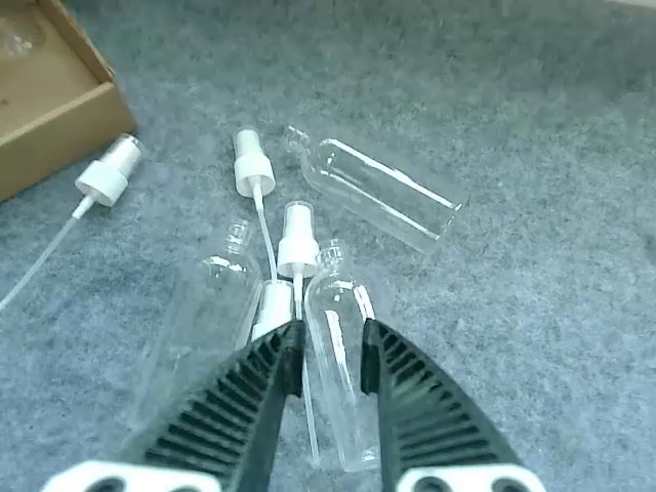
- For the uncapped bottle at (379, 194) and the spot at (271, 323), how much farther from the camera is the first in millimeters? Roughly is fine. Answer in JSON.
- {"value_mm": 52}
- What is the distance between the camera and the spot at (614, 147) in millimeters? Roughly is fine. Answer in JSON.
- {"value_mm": 311}
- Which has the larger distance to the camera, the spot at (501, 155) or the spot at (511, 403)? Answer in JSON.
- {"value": "spot at (501, 155)"}
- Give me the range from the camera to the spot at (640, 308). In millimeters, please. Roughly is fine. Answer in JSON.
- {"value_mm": 267}
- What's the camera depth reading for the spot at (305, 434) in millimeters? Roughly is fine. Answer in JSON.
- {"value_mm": 233}
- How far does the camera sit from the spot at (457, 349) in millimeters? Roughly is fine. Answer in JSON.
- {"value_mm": 253}
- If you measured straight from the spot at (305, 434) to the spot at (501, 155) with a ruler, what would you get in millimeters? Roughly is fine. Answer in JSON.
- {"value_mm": 210}
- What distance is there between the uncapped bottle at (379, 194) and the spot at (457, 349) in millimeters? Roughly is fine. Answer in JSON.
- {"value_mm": 103}
